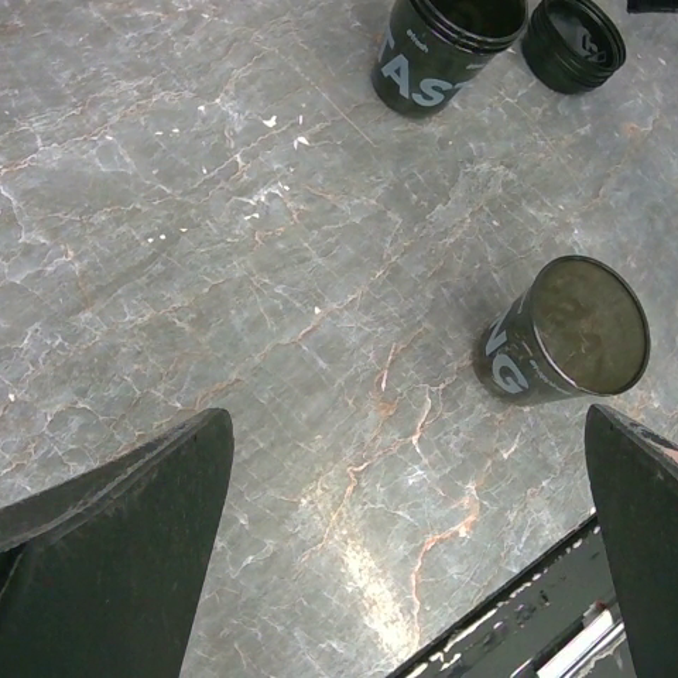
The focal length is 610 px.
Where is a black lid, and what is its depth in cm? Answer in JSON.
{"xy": [572, 45], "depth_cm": 54.0}
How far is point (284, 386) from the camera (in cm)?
37.3
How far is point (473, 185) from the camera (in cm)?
48.4
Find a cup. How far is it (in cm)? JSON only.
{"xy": [564, 346], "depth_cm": 34.8}
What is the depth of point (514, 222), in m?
0.491
